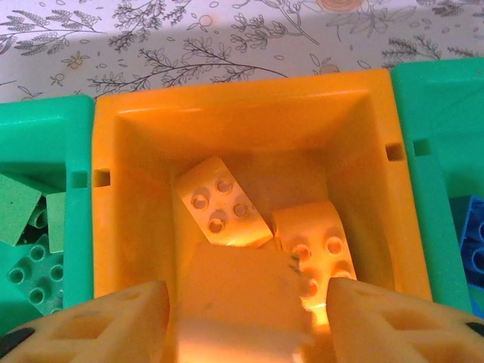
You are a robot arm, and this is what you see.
Operator: how far away is the stored blue brick at (472, 242) from the camera in this shot
(in centimetres) Round it.
Robot: around 16 cm
Operator: Which way to the stored blue brick at (472, 242) from the tool tip, left or right?
Robot: right
Operator: The orange brick at (242, 295) is how far from the camera (centimetres)? Round it.
Robot: around 9 cm
